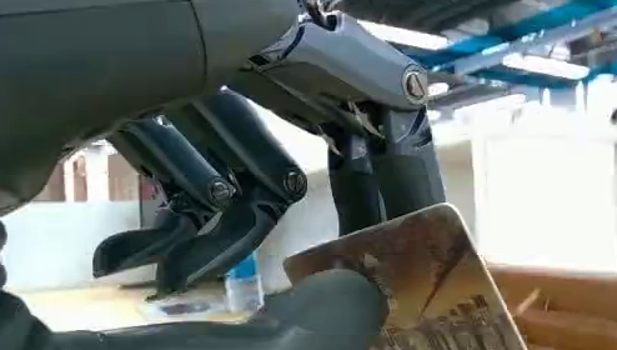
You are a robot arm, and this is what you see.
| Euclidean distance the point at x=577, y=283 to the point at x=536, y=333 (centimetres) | 3 |
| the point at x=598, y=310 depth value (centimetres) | 23 |
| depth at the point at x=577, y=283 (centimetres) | 24 |
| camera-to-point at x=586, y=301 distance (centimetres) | 24 |
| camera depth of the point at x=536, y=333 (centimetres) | 23 |
